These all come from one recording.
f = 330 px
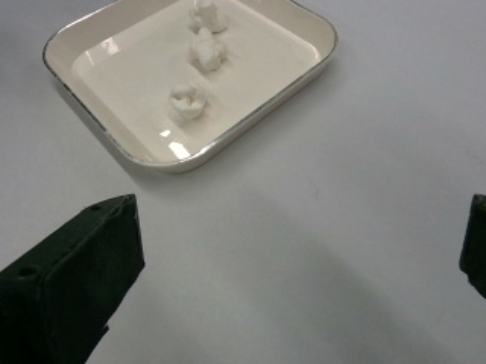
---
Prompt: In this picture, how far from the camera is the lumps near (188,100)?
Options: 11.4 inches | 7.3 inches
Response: 7.3 inches

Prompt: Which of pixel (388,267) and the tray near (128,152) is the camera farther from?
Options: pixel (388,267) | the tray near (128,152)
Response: the tray near (128,152)

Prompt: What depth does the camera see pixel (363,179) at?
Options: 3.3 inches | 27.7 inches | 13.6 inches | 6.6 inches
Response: 6.6 inches

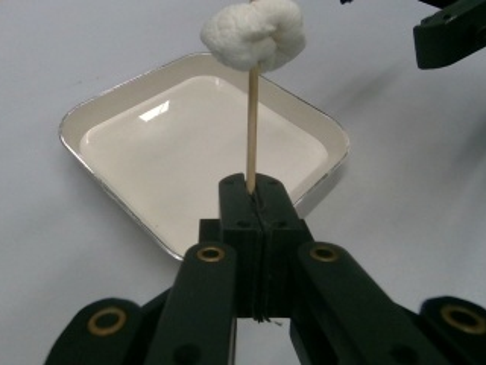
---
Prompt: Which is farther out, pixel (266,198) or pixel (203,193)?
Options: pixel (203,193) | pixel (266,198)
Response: pixel (203,193)

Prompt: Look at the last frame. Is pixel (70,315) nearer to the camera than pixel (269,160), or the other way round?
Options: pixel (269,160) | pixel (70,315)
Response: pixel (70,315)

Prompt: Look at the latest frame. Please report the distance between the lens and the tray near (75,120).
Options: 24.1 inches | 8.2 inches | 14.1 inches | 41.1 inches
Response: 8.2 inches

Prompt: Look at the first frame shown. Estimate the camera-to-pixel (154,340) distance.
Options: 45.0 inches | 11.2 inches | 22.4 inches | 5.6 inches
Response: 5.6 inches

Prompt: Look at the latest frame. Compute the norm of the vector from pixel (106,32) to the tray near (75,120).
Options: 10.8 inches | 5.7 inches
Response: 5.7 inches

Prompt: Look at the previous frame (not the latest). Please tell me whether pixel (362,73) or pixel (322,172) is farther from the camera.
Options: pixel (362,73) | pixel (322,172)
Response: pixel (362,73)

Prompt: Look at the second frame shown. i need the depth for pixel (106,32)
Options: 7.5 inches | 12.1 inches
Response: 12.1 inches

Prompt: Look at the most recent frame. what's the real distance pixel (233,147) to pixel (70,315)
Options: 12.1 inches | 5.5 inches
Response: 5.5 inches

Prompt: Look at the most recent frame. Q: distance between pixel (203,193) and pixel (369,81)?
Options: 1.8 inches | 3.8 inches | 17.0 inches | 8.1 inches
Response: 8.1 inches

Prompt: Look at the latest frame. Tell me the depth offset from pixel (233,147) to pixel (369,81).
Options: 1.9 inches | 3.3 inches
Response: 3.3 inches

